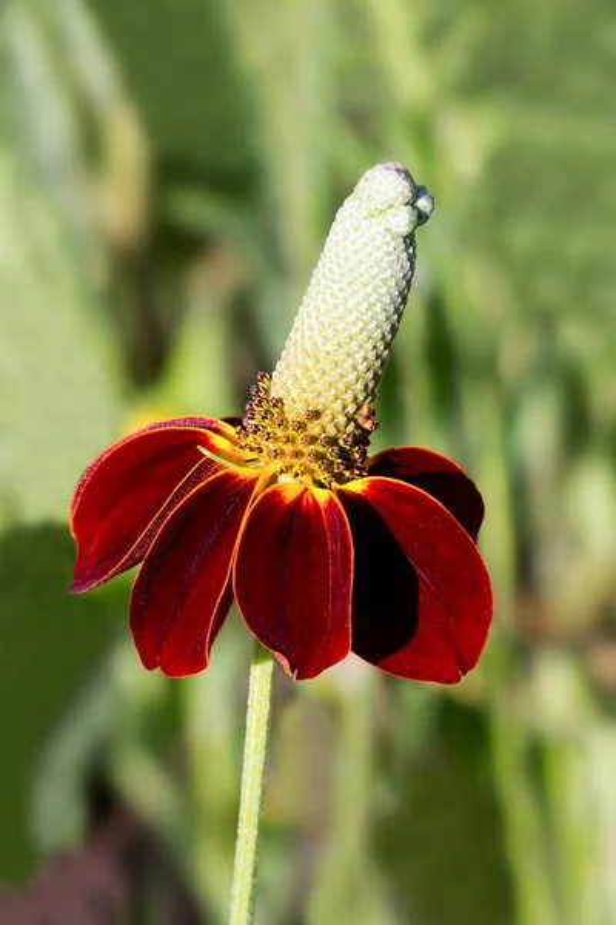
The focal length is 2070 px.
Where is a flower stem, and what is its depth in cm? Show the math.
Location: (251, 787)
Edge pixels: (239, 922), (261, 648)
Size in pixels = √((261 − 239)² + (922 − 648)²) = 275 px
True size ≈ 2.1 cm
Depth = focal length × true size ÷ size in pixels = 2070 × 2.1 ÷ 275 = 15.8 cm
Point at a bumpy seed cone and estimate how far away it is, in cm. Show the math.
Location: (354, 302)
Edge pixels: (321, 423), (401, 167)
Size in pixels = √((401 − 321)² + (423 − 167)²) = 268 px
True size ≈ 2.3 cm
Depth = focal length × true size ÷ size in pixels = 2070 × 2.3 ÷ 268 = 17.8 cm
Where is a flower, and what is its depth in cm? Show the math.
Location: (302, 492)
Edge pixels: (191, 672), (418, 187)
Size in pixels = √((418 − 191)² + (672 − 187)²) = 535 px
True size ≈ 4.5 cm
Depth = focal length × true size ÷ size in pixels = 2070 × 4.5 ÷ 535 = 17.4 cm
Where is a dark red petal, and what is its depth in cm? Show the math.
Location: (190, 577)
Edge pixels: (157, 666), (228, 469)
Size in pixels = √((228 − 157)² + (666 − 469)²) = 209 px
True size ≈ 1.7 cm
Depth = focal length × true size ÷ size in pixels = 2070 × 1.7 ÷ 209 = 16.8 cm
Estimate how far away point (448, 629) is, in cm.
17.3
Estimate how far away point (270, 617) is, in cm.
16.4
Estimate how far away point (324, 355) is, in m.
0.18
